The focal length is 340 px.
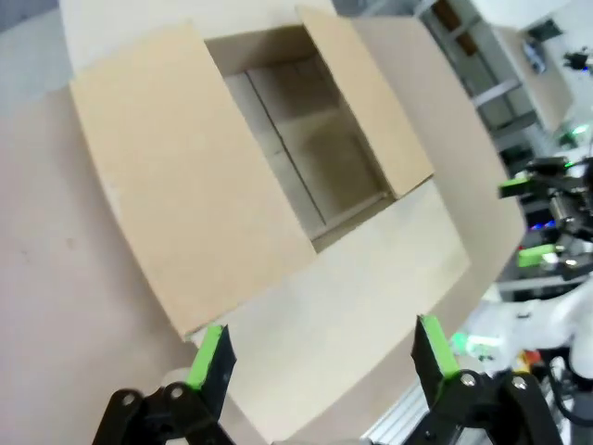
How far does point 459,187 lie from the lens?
23.10 inches

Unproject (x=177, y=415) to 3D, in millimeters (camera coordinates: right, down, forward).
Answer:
(-36, 57, 86)

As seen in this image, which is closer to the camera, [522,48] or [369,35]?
[369,35]

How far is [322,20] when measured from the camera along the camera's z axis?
1.110 feet

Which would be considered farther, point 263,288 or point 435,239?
point 435,239

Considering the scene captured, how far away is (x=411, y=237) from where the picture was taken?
0.371 m

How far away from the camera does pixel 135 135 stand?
24.0cm

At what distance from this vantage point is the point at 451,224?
1.351 feet

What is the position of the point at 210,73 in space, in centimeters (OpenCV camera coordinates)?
(-7.2, -13.0, 25.7)

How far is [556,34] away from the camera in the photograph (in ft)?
4.882

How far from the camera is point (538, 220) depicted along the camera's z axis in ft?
5.953

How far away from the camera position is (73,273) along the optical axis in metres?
0.294

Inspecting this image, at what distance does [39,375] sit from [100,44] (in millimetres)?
339

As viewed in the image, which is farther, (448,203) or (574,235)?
(448,203)

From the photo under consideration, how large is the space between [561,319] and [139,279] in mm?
754

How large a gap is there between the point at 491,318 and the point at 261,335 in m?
0.634

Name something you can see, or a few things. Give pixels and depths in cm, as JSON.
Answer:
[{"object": "box", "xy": [186, 185], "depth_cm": 25.0}]

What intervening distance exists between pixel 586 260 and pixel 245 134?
335 millimetres
